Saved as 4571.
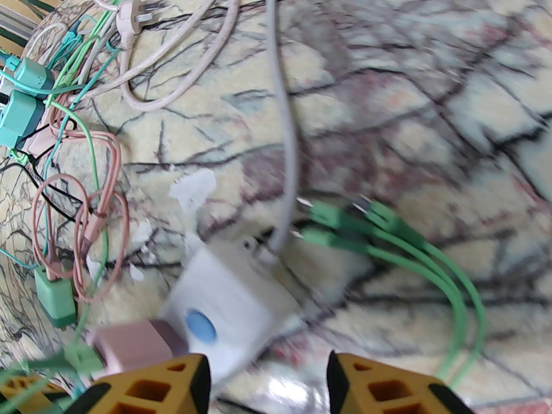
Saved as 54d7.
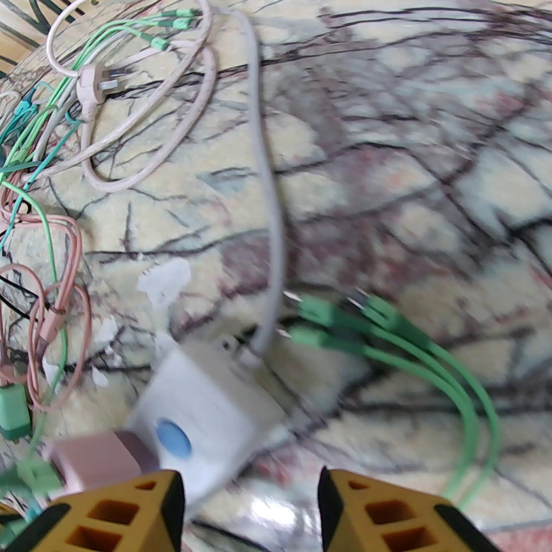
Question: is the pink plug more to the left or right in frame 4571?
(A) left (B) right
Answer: A

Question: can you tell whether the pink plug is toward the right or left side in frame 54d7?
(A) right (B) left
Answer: B

